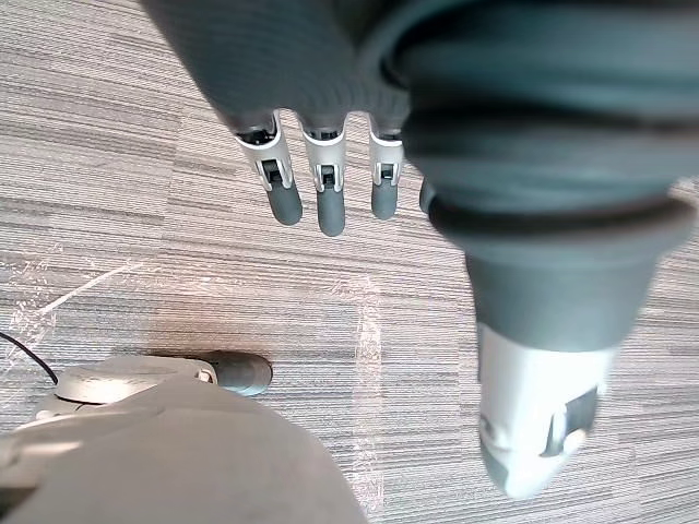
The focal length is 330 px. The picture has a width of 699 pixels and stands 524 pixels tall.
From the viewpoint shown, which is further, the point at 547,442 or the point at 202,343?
the point at 202,343

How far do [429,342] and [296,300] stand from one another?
0.873 feet

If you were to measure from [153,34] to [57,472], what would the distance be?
71.2cm

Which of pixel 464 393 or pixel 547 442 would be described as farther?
pixel 464 393

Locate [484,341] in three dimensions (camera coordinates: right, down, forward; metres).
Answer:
(0.026, 0.015, 0.069)

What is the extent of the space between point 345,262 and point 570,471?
0.641 metres

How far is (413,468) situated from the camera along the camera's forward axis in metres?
0.587

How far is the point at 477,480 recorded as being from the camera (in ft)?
2.035

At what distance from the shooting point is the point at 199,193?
1.811 ft

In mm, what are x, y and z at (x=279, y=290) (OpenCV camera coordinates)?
(-135, 33, 564)

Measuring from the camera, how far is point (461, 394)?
2.086 feet

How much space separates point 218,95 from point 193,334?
0.513m

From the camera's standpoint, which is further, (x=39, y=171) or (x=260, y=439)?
(x=39, y=171)

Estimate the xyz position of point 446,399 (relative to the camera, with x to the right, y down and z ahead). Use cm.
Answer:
(16.8, 24.2, 62.5)

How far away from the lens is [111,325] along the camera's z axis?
492 mm

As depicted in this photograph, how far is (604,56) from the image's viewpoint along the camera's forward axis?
0.131 ft

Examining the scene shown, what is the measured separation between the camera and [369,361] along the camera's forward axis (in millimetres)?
592

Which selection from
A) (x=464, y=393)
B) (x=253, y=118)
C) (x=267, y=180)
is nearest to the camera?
(x=253, y=118)

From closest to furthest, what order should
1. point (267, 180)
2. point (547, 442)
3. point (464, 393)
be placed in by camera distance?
1. point (547, 442)
2. point (267, 180)
3. point (464, 393)

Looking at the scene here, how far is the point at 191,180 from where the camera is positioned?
1.810ft

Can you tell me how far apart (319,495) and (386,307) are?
487 mm

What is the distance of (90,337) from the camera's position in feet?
1.582

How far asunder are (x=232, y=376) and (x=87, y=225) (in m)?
0.317
